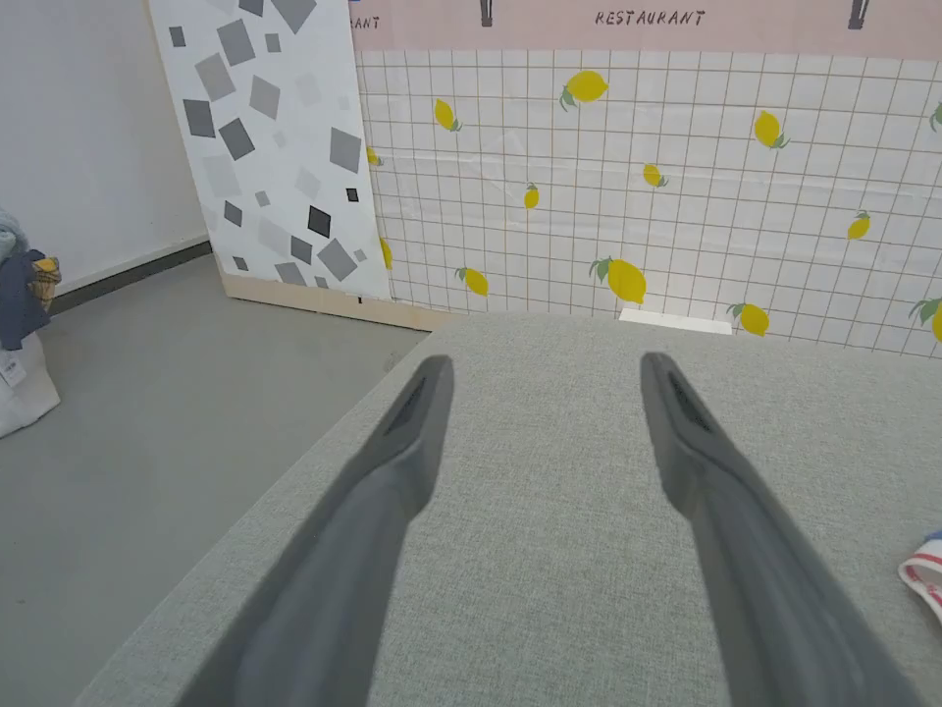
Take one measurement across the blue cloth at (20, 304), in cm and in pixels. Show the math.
True size ≈ 16.1 cm
Endpoints: (18, 254), (23, 338)
Size in the image = √((23 - 18)² + (338 - 254)²) = 84 px
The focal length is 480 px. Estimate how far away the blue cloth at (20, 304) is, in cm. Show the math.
Distance from the camera = focal length · true size / size in the image = 480 · 16.1 / 84 = 92.0 cm
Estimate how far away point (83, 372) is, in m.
1.104
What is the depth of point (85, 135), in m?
1.318
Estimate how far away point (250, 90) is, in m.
1.047
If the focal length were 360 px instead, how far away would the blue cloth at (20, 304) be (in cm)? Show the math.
Distance from the camera = focal length · true size / size in the image = 360 · 16.1 / 84 = 69.0 cm
